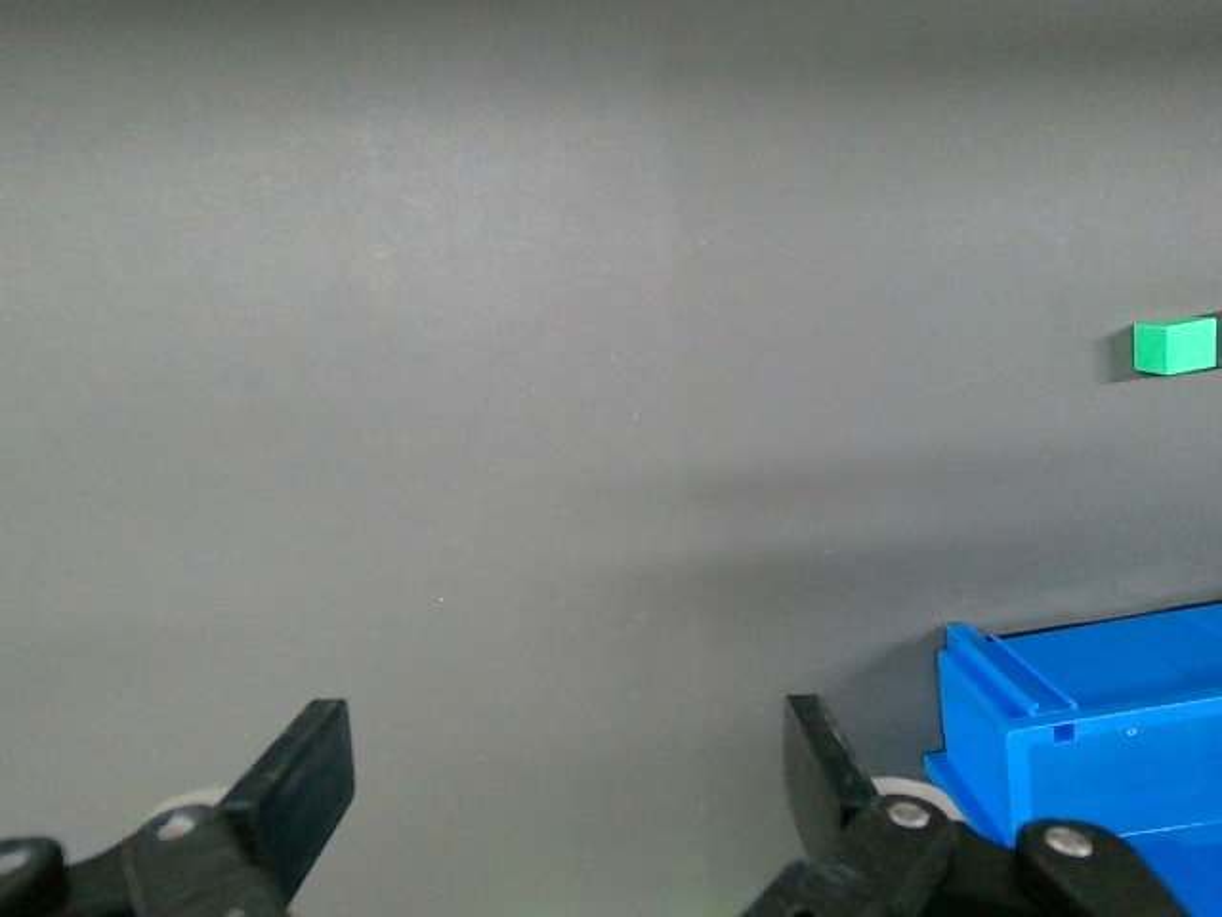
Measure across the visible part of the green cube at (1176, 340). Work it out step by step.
Physical size ≈ 3.9 cm
Opposite edges: (1176, 318), (1176, 373)
Apparent size = 373 - 318 = 55 px
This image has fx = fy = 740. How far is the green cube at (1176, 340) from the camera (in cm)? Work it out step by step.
Depth = focal length × physical size / apparent size = 740 × 3.9 / 55 = 52.5 cm
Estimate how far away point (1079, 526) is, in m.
0.581
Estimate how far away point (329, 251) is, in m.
0.536
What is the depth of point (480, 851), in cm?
64.3
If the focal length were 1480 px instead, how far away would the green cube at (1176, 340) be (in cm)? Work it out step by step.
Depth = focal length × physical size / apparent size = 1480 × 3.9 / 55 = 104.9 cm
